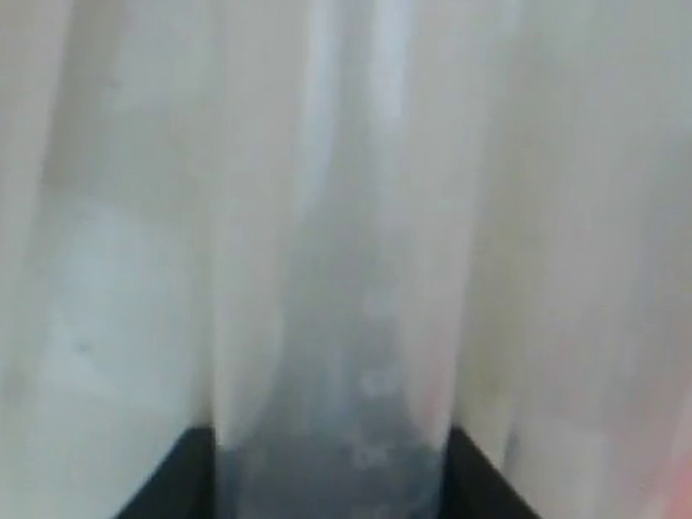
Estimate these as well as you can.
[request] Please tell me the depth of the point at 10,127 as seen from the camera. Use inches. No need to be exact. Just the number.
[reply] 4
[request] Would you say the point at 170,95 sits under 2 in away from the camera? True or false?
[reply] false
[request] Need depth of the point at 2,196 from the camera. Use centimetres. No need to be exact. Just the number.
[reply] 11
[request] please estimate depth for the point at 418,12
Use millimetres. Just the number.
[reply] 100
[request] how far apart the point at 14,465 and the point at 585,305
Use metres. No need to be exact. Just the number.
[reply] 0.09
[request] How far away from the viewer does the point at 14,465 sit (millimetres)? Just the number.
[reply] 131
